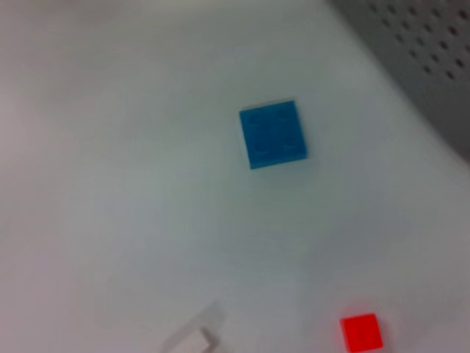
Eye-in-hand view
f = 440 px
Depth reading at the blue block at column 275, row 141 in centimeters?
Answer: 24.1
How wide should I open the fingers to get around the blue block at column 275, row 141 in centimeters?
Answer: 3.0
